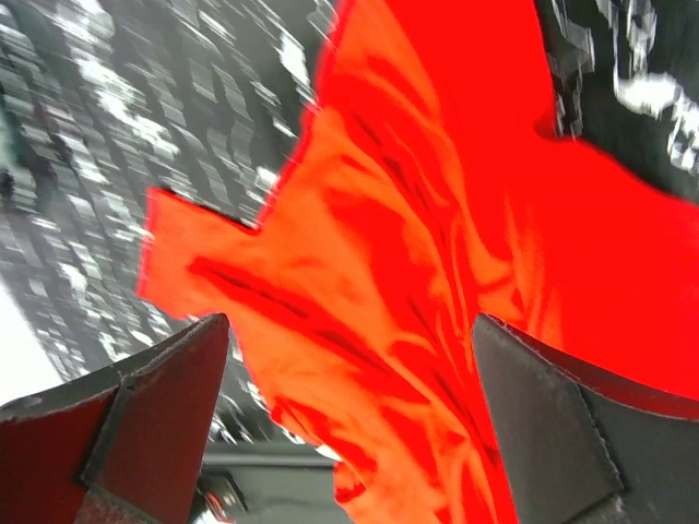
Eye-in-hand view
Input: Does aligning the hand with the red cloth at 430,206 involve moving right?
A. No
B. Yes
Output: B
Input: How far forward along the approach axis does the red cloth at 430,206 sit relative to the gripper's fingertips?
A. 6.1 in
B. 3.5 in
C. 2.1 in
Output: A
